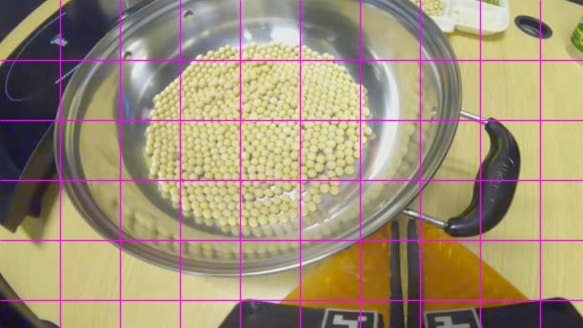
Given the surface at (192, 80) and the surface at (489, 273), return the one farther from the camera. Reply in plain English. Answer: I think the surface at (192, 80).
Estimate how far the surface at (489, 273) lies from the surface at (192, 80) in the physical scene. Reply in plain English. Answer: I get 246 millimetres.
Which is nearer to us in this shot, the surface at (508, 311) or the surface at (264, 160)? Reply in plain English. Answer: Going with the surface at (508, 311).
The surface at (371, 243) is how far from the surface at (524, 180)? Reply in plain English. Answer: ~151 millimetres
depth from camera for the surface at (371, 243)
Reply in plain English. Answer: The depth is 128 millimetres.
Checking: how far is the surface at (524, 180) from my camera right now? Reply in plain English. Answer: About 191 millimetres from the camera.
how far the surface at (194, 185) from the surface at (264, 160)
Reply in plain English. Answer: Somewhere around 52 millimetres.
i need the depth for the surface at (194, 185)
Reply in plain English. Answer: The depth is 208 millimetres.
